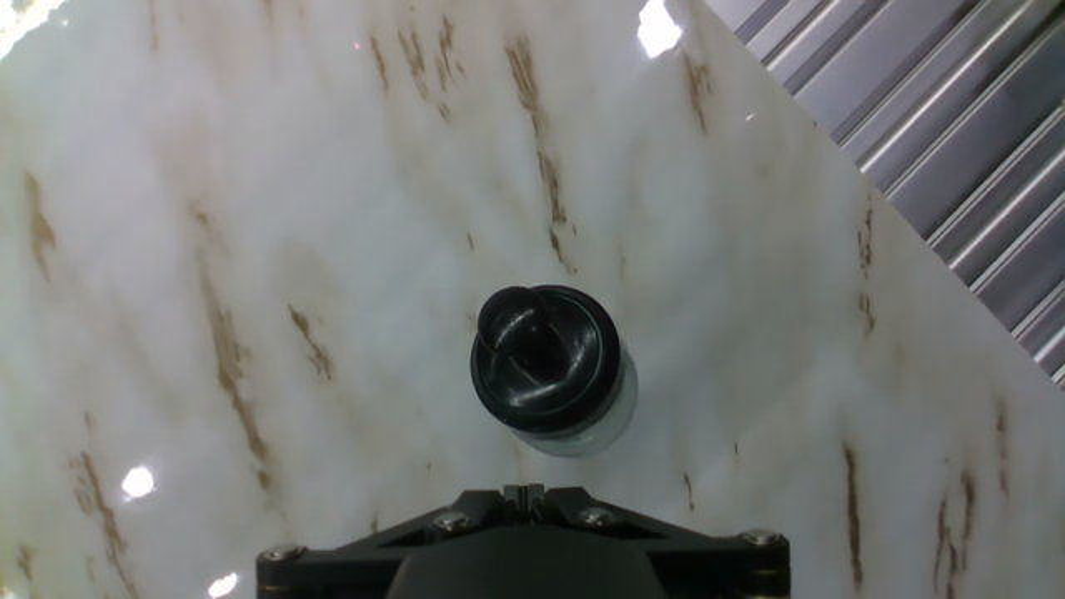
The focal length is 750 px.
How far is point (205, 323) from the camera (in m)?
0.399
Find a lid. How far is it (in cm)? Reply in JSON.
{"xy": [544, 358], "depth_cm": 29.0}
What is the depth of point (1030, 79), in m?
0.437
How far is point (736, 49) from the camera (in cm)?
41.5
